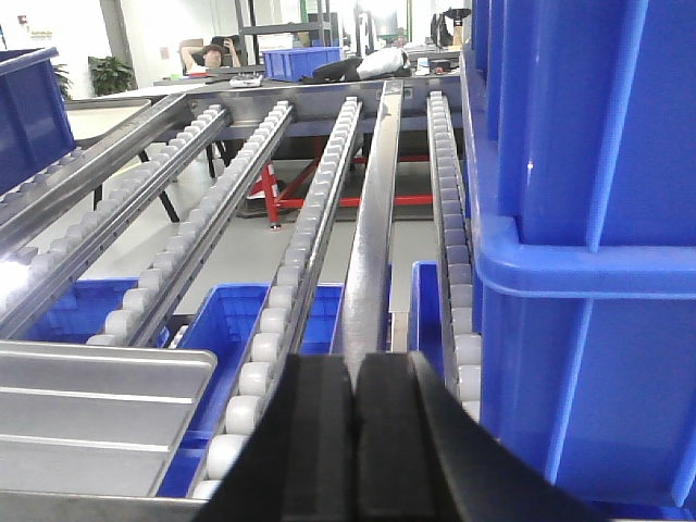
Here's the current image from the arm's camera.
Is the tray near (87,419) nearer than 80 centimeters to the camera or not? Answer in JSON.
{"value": true}
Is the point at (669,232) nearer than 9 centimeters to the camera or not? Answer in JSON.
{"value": false}
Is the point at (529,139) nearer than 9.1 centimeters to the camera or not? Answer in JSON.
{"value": false}
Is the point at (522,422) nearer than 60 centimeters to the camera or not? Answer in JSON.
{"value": true}
